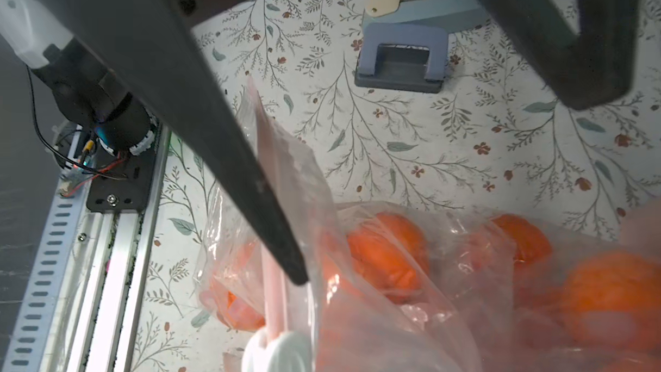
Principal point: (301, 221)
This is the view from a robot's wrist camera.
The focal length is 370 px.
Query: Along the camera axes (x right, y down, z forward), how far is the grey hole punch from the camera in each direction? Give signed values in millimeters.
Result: [132, -175, 459]
